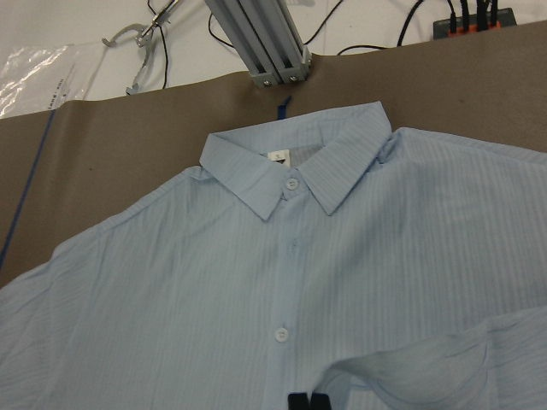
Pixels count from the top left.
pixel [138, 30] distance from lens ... 80.4 centimeters.
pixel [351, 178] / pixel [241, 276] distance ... 14.5 centimeters.
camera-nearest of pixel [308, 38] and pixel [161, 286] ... Pixel [161, 286].
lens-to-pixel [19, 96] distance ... 88.2 centimeters.
